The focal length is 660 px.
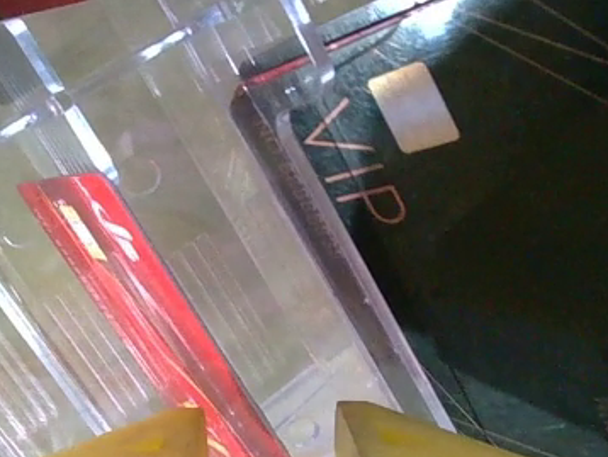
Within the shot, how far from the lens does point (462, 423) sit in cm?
10.8

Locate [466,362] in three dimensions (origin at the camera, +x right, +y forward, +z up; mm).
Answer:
(24, 101, -20)

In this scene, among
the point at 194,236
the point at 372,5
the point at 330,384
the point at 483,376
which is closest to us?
the point at 372,5

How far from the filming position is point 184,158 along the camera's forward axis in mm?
164

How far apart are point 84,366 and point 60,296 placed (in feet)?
0.063

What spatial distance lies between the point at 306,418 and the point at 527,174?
0.426 feet

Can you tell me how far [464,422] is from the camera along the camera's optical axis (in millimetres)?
108

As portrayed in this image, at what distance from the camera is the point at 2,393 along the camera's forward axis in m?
0.158

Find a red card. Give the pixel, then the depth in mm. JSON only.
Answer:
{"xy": [138, 296], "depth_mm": 106}

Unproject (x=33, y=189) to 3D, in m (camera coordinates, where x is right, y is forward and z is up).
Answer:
(-0.050, 0.119, 0.007)

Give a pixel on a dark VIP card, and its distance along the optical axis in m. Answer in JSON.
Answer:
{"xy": [529, 230], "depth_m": 0.085}

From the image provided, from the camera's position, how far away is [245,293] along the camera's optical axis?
0.178 m

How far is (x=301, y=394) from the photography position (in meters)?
0.191

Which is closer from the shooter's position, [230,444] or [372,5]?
[372,5]

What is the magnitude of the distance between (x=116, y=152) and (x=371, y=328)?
8.3 centimetres

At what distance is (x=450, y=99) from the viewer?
3.13 inches

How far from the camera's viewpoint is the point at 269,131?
0.310ft

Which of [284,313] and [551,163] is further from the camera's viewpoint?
[284,313]

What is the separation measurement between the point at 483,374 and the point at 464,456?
2.6cm
